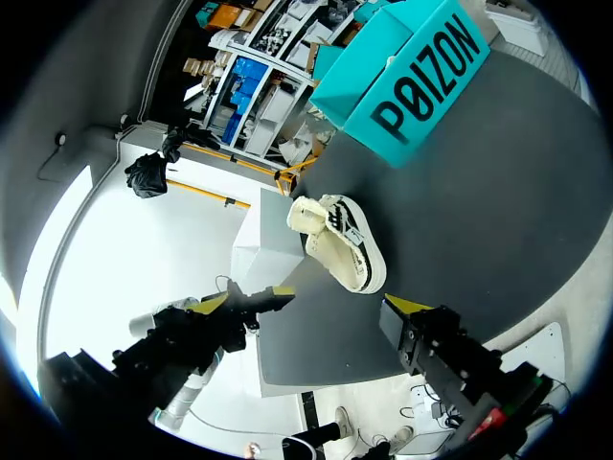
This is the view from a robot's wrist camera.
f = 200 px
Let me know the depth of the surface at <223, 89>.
Approximately 1.762 m.
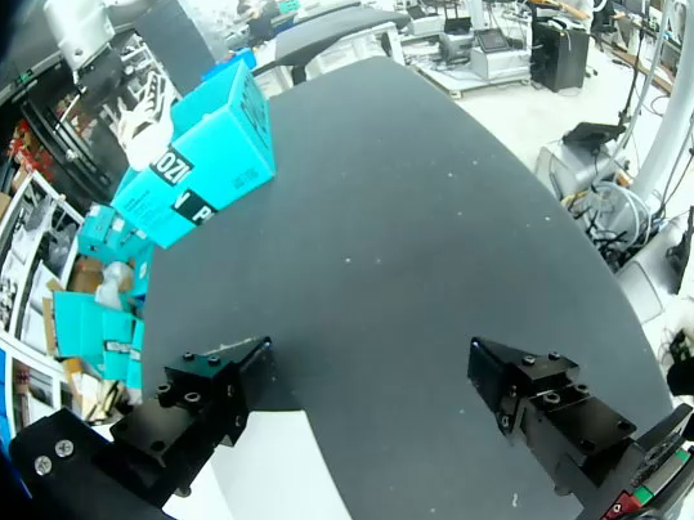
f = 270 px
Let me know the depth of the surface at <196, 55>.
Approximately 1.143 m.
